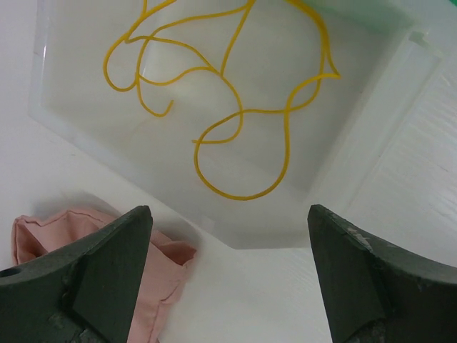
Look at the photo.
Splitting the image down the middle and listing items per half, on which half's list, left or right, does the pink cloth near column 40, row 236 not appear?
right
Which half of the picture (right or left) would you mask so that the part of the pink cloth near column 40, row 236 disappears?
left
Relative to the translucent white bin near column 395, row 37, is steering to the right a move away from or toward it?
toward
